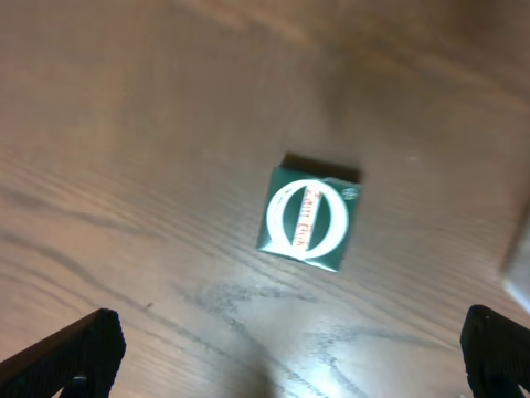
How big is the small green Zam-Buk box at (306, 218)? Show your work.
True span ≈ 6.2 cm
Edge pixels: (296, 260), (318, 176)
Apparent span = √((318 - 296)² + (260 - 176)²) = 87 px
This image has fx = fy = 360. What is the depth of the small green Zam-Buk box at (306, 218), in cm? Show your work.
Distance from the camera = focal length · true span / apparent span = 360 · 6.2 / 87 = 25.7 cm
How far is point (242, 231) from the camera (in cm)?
29.0
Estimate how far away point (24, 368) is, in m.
0.06
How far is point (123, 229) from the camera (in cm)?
30.8
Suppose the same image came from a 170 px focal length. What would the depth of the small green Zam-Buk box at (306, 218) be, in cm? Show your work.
Distance from the camera = focal length · true span / apparent span = 170 · 6.2 / 87 = 12.1 cm
